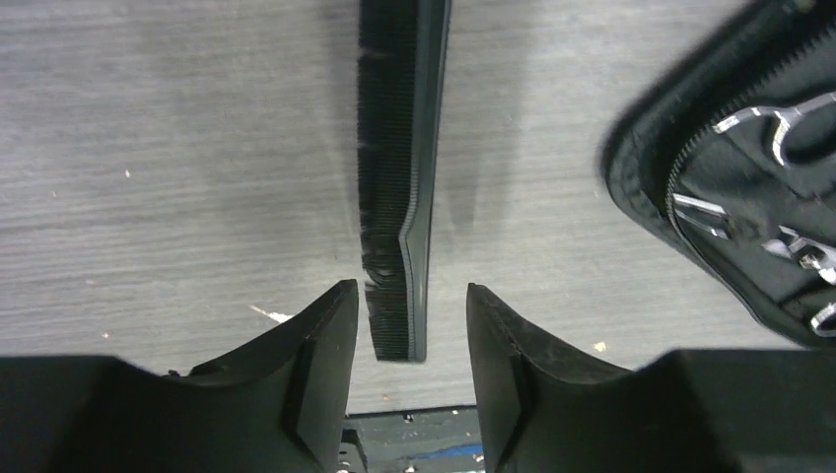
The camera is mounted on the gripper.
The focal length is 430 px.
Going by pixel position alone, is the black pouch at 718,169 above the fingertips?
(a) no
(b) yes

(b) yes

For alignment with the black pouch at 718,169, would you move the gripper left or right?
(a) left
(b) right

(b) right

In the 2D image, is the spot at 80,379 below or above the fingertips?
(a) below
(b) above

(a) below

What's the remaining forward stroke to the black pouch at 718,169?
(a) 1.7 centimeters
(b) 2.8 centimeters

(a) 1.7 centimeters

